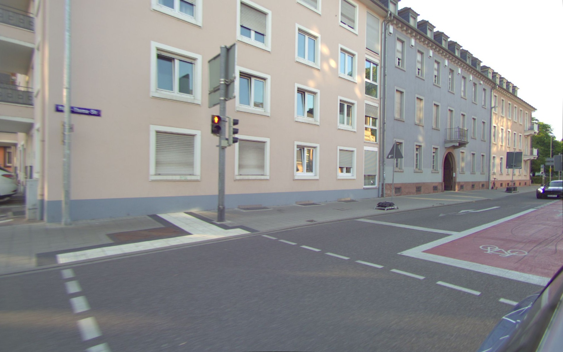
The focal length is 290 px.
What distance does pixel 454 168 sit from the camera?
26.3 metres

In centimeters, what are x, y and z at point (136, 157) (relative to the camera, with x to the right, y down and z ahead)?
(-442, -46, 912)

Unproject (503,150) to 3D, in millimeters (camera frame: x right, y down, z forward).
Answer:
(26968, -2583, 34713)

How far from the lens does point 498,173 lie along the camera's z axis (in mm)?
33720

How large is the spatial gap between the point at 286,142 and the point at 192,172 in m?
4.61

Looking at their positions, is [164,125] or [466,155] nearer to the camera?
[164,125]

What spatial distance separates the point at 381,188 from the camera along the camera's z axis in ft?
59.8

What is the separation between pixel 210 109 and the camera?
1075 cm

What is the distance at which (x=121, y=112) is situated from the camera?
8854 mm

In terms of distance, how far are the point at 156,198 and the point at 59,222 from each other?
2601 millimetres

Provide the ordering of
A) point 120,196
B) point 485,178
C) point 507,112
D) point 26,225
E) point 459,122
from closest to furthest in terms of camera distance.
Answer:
1. point 26,225
2. point 120,196
3. point 459,122
4. point 485,178
5. point 507,112

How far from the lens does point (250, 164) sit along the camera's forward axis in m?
12.0

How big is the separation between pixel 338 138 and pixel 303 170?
9.92ft

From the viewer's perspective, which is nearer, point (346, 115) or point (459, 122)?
point (346, 115)

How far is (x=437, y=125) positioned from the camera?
23.2 m

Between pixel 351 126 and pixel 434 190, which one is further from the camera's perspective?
pixel 434 190

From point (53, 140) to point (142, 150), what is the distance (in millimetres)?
2252

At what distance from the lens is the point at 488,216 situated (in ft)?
35.0

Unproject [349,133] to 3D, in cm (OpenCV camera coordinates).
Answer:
(404, -209, 1626)

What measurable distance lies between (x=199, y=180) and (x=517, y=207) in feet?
48.5

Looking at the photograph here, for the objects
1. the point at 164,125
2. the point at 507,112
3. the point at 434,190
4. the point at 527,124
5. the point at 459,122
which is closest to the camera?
the point at 164,125

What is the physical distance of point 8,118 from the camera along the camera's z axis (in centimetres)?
1029

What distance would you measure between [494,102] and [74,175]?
126 ft
